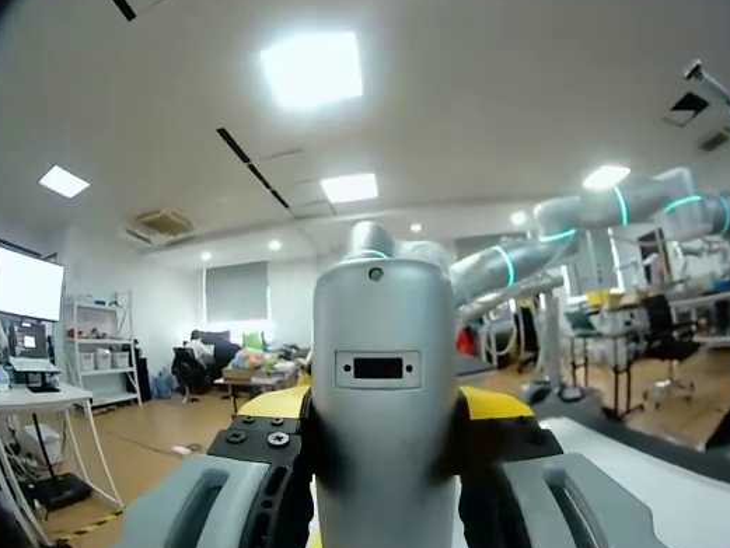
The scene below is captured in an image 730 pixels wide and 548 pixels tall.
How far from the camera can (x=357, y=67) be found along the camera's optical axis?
1.556 metres

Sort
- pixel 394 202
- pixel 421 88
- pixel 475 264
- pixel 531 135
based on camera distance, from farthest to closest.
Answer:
pixel 394 202 > pixel 531 135 > pixel 421 88 > pixel 475 264

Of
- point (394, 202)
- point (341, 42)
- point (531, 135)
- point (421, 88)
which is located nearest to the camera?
point (341, 42)

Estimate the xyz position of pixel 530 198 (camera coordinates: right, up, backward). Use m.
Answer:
(2.530, 1.161, -3.959)

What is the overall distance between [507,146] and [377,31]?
193.7 cm

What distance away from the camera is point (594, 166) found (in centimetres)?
289.8

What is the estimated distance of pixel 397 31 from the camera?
1.335 m

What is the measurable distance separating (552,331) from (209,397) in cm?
495.9

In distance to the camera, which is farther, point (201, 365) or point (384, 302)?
point (201, 365)

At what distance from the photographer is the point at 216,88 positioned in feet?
5.137

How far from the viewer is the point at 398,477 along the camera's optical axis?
0.078m

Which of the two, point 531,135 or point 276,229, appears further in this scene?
point 276,229

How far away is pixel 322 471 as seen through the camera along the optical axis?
0.086 metres

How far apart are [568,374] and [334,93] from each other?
3596mm

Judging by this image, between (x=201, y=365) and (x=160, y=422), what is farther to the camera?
(x=201, y=365)

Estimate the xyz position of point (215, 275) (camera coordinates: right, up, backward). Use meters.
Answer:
(-3.020, -0.050, -5.439)

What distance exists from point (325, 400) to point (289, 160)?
2897 mm

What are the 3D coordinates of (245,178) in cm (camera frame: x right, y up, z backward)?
(-126.9, 98.3, -283.8)

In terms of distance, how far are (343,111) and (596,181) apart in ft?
12.853

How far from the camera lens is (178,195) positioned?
2.857 metres

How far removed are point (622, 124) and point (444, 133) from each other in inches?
81.44

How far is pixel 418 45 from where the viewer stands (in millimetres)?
1448

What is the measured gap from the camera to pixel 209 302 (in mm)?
5349
